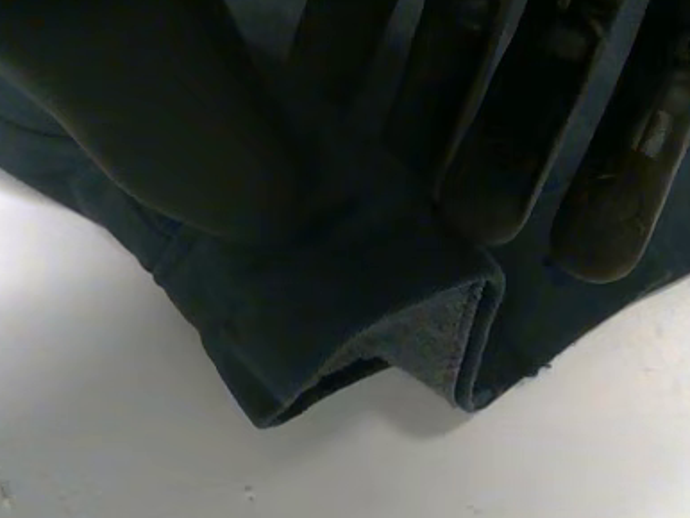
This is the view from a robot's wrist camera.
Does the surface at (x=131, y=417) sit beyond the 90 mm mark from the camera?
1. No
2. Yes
2
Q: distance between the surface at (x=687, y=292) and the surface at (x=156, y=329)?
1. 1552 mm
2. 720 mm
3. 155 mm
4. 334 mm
3
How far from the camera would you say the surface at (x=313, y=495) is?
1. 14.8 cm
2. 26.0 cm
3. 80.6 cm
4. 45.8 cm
1
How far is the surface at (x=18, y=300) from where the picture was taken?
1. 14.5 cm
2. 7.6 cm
1
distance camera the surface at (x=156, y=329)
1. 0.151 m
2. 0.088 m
1
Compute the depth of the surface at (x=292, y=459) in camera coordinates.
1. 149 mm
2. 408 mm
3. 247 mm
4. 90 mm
1
